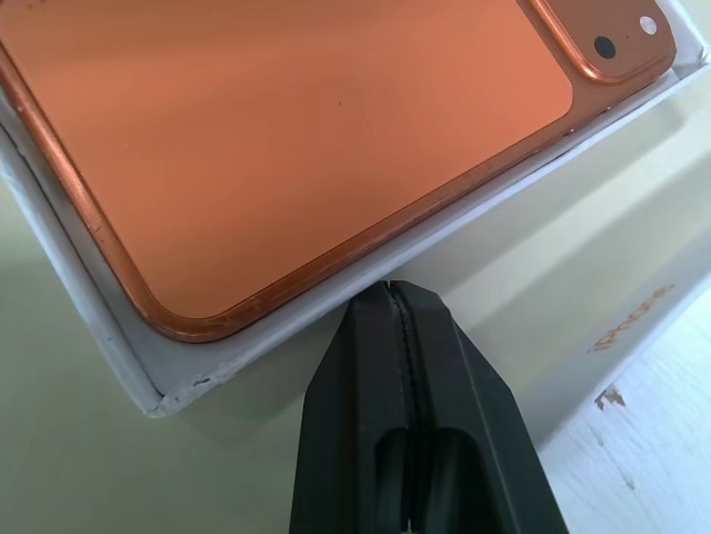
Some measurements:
(1) How far back from the lens is the point at (294, 317)?
Solution: About 0.081 m
(2) How far from the camera would you say the point at (134, 165) is?
Solution: About 0.078 m
(3) More than 0.2 m between the camera and the point at (694, 154)?
Solution: No
(4) how far the point at (694, 154) from the point at (134, 165)
Solution: About 0.174 m
(5) What's the spatial distance between the point at (294, 317) and the point at (440, 166)?
Solution: About 0.046 m
(6) Give me the range from the camera to the point at (310, 111).
Solution: About 0.091 m
